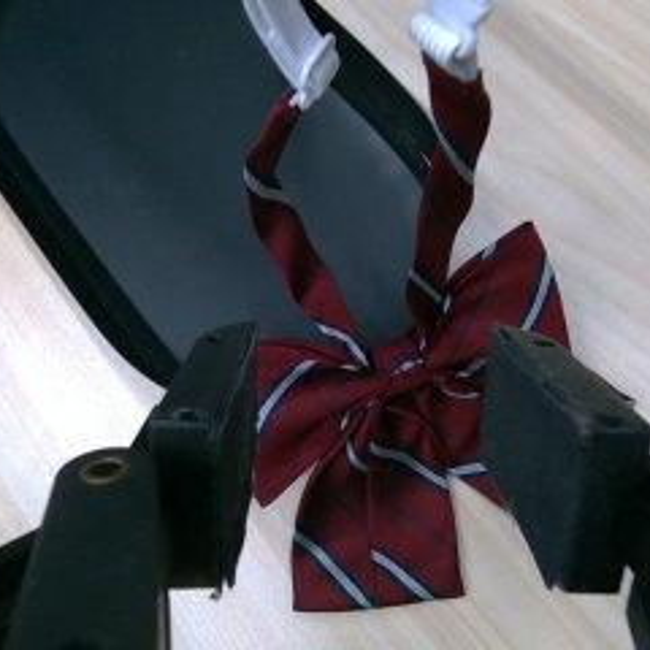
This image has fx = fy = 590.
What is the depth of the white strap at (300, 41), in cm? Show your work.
Actual span ≈ 1.1 cm
Endpoints: (272, 56), (318, 33)
Apparent span = √((318 - 272)² + (56 - 33)²) = 51 px
Distance = focal length × actual span / apparent span = 590 × 1.1 / 51 = 12.7 cm
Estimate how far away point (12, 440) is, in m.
0.255
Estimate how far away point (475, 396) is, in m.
0.208
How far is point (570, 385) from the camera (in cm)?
7.8
